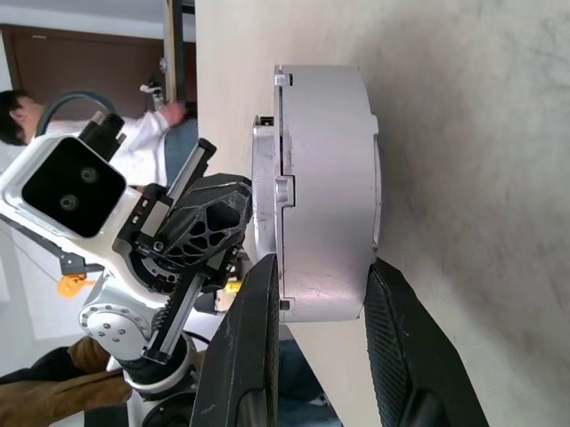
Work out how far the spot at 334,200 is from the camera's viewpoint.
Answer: 0.080 m.
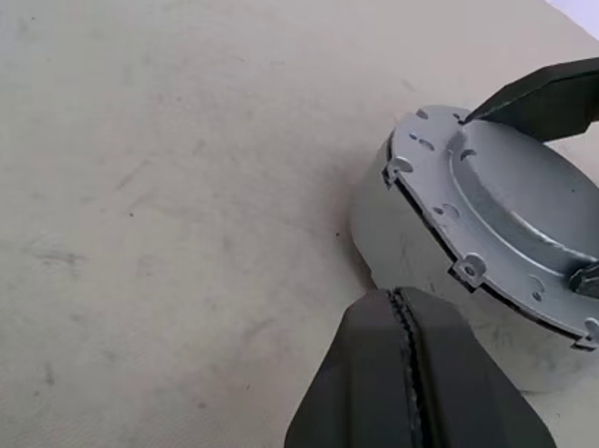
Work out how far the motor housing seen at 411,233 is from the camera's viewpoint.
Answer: 0.154 m.
